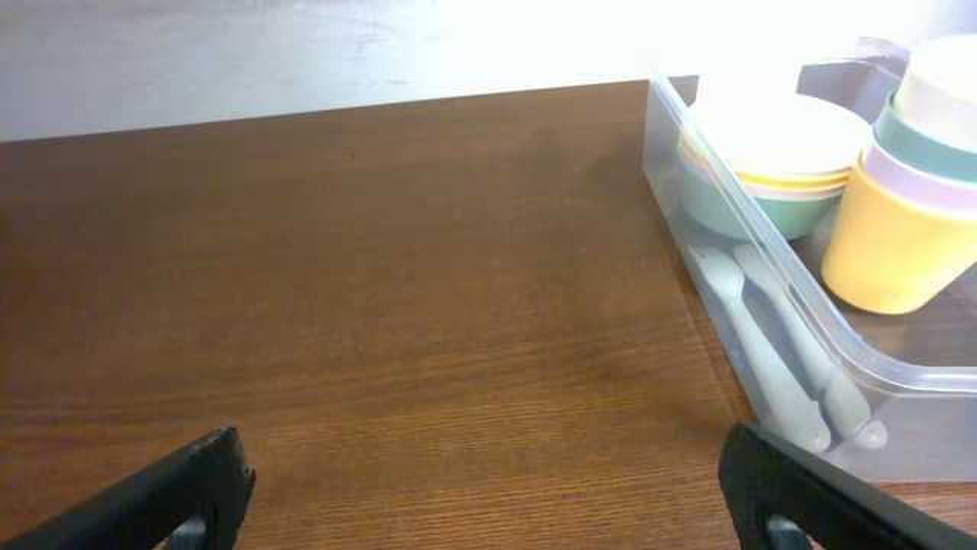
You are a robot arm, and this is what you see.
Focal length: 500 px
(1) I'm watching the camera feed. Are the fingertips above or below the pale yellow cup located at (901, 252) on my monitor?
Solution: The fingertips appear below the pale yellow cup located at (901, 252) in the frame.
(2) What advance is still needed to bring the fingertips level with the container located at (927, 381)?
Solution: Estimated 6.0 centimeters.
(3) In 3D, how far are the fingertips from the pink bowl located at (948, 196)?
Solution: The pink bowl located at (948, 196) is 26.4 centimeters away.
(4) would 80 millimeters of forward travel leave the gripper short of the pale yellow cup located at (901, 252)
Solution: Yes.
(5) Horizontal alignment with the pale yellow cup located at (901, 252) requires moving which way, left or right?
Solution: My answer: right.
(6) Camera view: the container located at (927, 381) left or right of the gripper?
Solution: From what I can see, right.
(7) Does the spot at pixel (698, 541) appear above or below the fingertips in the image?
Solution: The spot at pixel (698, 541) appears below the fingertips in the image.
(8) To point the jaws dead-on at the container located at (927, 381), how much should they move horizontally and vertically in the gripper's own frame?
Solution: The alignment correction needed for the container located at (927, 381) in the gripper's frame is 14.5 centimeters right and 3.0 centimeters down.
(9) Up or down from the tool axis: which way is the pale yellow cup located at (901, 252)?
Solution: To aim directly at the pale yellow cup located at (901, 252), the end effector must shift, in its own frame, down.
